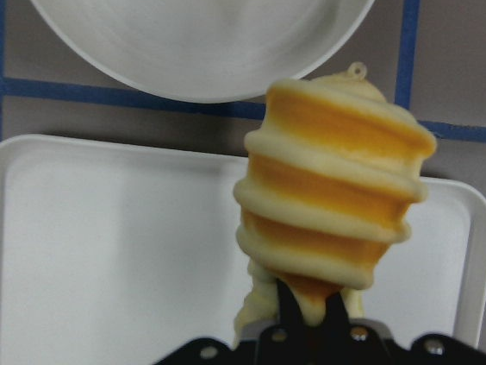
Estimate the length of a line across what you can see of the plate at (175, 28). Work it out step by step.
Real size ≈ 15.5 cm
Edge pixels: (52, 26), (357, 26)
Size in the image = 357 − 52 = 305 px
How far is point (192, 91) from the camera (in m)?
0.21
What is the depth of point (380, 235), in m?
0.14
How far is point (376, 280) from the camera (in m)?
0.26
